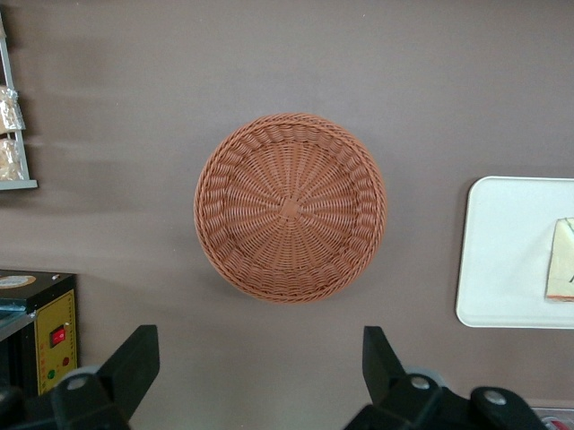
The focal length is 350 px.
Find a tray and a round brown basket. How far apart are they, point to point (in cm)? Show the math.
Tray: pixel (513, 212), depth ≈ 58.5 cm
Round brown basket: pixel (291, 196), depth ≈ 56.4 cm
Difference across the image ≈ 37.6 cm
Depth difference = 58.5 - 56.4 = 2.1 cm
Total distance = √(difference across the image² + depth difference²) = √(37.6² + 2.1²) = 37.7 cm
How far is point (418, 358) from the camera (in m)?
0.628
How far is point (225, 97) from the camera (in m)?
0.554
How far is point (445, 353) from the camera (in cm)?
62.6
